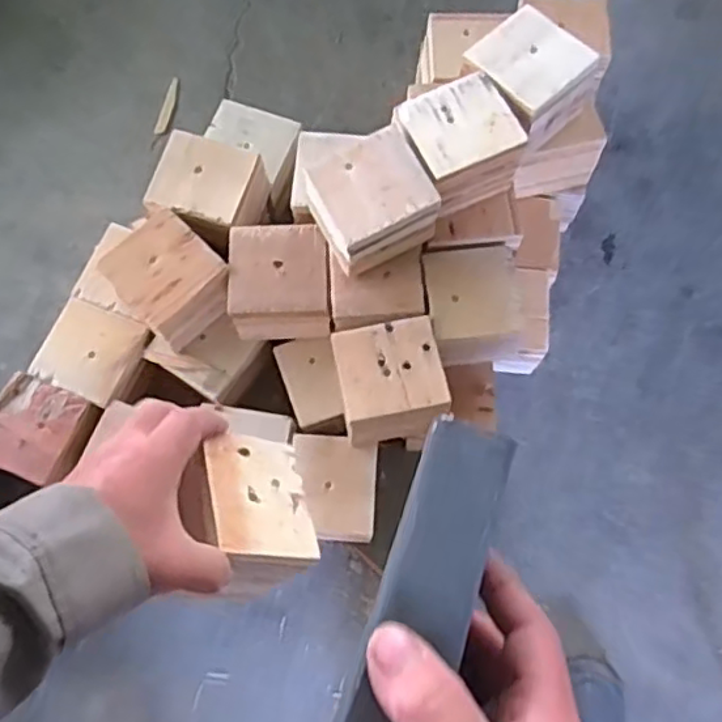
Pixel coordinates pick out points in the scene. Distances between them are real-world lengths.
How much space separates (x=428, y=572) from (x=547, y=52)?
1.798 feet

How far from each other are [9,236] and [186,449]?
0.570 metres

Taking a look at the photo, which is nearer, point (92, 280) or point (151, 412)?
point (151, 412)

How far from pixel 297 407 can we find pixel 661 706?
1.475 ft

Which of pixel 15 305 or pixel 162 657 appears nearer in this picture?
pixel 162 657

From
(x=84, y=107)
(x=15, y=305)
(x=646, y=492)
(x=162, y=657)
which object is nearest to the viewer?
(x=162, y=657)

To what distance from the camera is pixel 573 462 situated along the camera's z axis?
786 mm

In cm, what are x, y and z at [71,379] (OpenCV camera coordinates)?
(-29.2, 1.9, 73.5)

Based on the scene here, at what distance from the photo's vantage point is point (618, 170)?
2.957ft

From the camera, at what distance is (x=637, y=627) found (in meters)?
0.710

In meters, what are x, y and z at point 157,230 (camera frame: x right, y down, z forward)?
(-0.195, -0.125, 0.700)

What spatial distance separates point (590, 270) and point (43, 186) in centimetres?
67.4

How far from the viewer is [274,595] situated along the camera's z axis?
71.7 centimetres

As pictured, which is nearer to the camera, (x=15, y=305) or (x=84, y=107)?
(x=15, y=305)

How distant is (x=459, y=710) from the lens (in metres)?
0.254

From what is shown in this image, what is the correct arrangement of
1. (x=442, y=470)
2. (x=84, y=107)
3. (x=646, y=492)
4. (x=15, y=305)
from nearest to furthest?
(x=442, y=470) → (x=646, y=492) → (x=15, y=305) → (x=84, y=107)

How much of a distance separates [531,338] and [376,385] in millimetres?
194

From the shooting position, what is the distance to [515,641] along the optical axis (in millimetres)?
310

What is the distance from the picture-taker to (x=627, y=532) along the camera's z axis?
2.463 ft

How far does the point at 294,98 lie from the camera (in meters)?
0.951

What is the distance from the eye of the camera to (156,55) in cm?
98.0

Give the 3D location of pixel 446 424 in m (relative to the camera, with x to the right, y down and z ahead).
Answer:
(0.037, 0.027, 0.312)

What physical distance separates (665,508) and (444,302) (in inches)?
13.12
